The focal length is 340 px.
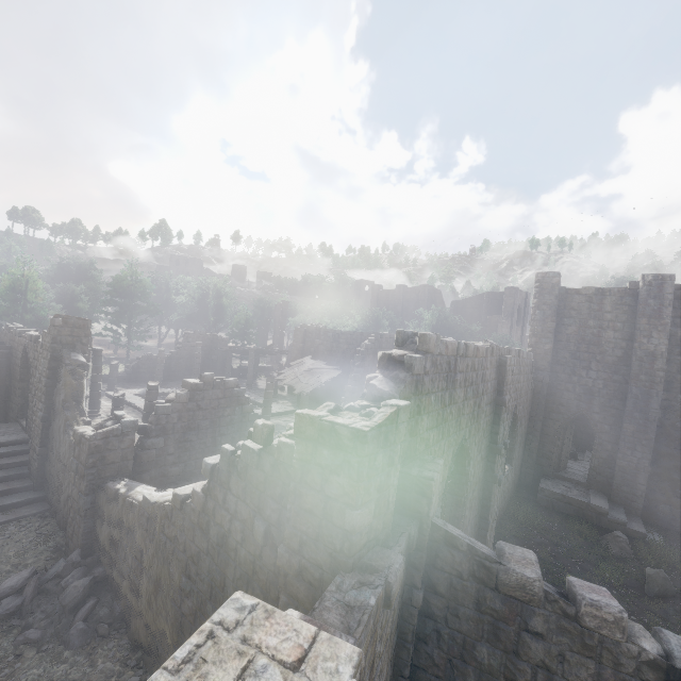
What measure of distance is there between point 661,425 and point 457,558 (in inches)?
726

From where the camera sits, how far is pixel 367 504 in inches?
193

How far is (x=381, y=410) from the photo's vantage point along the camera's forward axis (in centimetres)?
529

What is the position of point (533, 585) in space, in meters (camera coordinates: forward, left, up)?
(5.69, -3.23, -4.10)

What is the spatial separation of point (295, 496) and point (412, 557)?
8.84ft

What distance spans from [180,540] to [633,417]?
21.7 meters

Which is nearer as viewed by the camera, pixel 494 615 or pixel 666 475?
pixel 494 615

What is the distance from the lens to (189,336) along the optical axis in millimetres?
33906

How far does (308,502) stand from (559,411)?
66.7ft

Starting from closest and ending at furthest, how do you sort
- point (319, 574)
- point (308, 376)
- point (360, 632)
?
point (360, 632)
point (319, 574)
point (308, 376)

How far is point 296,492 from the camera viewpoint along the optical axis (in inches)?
211

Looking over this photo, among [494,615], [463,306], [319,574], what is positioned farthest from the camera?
[463,306]

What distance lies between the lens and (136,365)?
30.2 metres

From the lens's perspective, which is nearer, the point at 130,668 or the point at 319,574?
the point at 319,574

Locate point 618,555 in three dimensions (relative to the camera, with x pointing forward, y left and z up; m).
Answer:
(14.80, -12.10, -9.37)

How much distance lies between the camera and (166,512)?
332 inches

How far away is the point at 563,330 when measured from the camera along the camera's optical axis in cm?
2034

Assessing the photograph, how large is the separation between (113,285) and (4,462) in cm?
2655

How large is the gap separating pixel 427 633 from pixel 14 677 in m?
9.44

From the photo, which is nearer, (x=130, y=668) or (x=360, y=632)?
(x=360, y=632)

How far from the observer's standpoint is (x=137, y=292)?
37438 millimetres

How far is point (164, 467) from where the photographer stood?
12.9 meters

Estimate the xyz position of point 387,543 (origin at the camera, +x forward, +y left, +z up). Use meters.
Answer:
(5.55, -0.77, -3.31)
